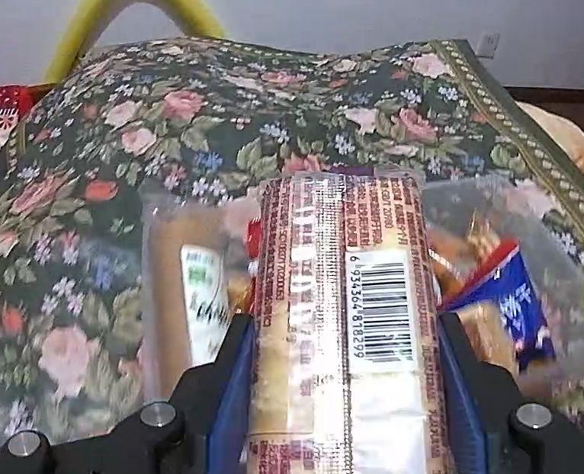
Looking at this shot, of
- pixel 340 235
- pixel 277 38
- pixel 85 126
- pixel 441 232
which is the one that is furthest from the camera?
pixel 277 38

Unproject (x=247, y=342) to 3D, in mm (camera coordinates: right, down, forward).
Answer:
(-11, 25, 108)

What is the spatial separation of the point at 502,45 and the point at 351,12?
26.62 inches

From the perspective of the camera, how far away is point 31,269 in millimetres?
301

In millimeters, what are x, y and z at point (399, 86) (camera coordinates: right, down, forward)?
(132, -189, 555)

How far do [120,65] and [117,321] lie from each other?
38.5 cm

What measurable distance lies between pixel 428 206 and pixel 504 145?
216 mm

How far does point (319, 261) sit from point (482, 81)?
0.56 m

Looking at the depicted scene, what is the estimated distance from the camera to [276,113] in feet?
1.52

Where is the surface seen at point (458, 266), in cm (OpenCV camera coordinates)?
(10.5, 2.0, 28.5)

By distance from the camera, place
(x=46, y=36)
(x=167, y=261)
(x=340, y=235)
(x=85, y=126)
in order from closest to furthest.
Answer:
(x=340, y=235) < (x=167, y=261) < (x=85, y=126) < (x=46, y=36)

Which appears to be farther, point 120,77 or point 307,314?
point 120,77

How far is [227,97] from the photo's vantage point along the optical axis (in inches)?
19.08

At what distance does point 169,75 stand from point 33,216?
24.3 centimetres

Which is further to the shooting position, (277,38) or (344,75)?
(277,38)

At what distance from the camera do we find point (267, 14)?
1313mm

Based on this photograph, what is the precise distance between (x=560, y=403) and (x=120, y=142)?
1.350 ft

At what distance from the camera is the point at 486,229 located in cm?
31.9

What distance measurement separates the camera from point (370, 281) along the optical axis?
0.380 feet

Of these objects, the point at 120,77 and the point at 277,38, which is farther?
the point at 277,38

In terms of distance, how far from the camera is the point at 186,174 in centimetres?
38.5

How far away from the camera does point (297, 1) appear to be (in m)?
1.30

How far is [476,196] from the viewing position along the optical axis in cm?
31.7
